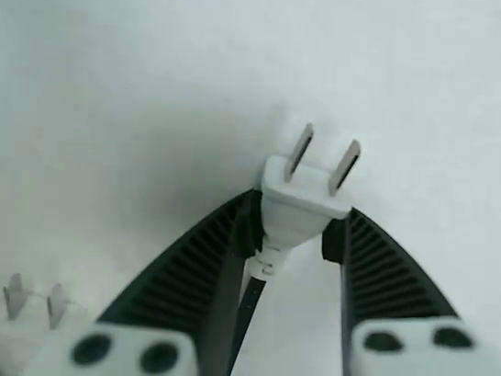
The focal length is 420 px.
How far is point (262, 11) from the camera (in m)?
0.113
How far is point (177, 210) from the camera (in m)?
0.138
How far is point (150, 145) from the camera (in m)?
0.130
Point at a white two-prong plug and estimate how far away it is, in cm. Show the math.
Pixel: (303, 199)
Edges: (261, 198), (349, 211)
Apparent span = √((349 - 261)² + (211 - 198)²) = 89 px
Actual span ≈ 2.5 cm
Depth = focal length · actual span / apparent span = 420 · 2.5 / 89 = 11.8 cm
